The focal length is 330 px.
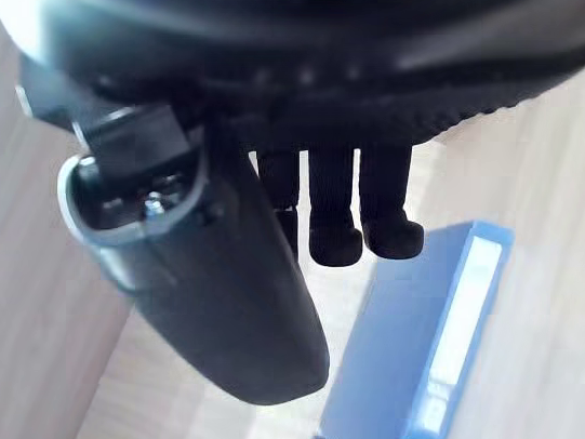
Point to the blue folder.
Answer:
(415,337)

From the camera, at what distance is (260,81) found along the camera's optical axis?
0.048 meters

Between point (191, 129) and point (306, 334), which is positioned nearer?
point (191, 129)

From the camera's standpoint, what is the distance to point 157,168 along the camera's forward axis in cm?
4.9

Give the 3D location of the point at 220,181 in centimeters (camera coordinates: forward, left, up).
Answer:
(5.0, 1.1, 0.6)

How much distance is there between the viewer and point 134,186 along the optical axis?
0.165ft

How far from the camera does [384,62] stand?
0.156 ft

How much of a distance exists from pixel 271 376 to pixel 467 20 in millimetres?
84

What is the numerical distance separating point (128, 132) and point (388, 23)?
0.125 ft

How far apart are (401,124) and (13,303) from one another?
32.4cm

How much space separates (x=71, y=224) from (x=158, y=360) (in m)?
0.493

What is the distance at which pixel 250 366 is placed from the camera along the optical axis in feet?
0.260

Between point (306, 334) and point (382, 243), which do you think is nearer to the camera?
point (306, 334)

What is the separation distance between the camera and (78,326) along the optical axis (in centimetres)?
35.8

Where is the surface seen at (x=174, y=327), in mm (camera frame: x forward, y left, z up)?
(62, 23, -21)

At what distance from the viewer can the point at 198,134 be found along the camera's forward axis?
0.049m

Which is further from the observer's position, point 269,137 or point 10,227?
point 10,227

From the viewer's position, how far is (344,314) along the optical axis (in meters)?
0.493
